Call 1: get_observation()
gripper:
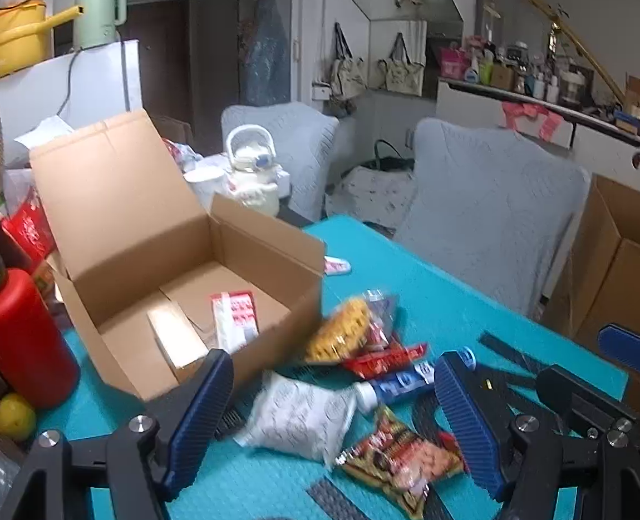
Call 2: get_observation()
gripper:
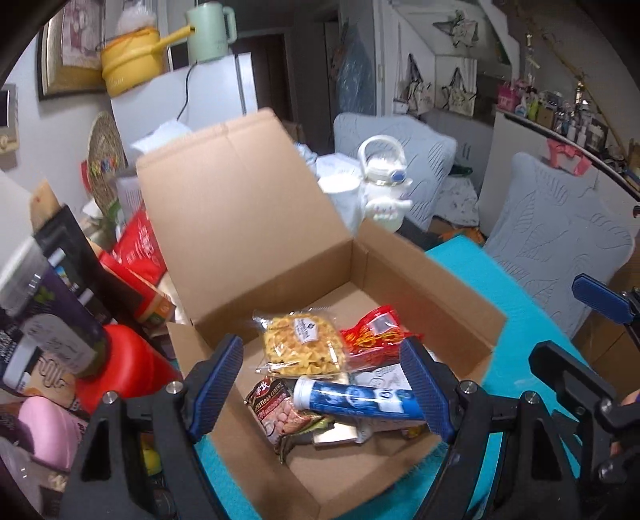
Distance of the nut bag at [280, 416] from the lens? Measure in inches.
7.8 inches.
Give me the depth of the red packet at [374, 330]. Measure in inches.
11.7 inches.
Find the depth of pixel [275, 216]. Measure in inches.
11.7 inches.
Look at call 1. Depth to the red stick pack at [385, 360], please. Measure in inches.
13.4 inches.
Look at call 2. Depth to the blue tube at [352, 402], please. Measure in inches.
7.1 inches.
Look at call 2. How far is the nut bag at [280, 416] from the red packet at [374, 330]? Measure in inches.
6.2 inches.
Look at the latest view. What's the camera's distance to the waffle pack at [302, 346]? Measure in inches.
9.1 inches.
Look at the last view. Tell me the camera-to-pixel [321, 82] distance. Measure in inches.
90.0 inches.
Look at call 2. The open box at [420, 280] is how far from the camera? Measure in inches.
10.3 inches.
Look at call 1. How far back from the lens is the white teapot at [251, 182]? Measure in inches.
24.6 inches.
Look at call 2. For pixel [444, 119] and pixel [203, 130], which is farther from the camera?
Pixel [444, 119].
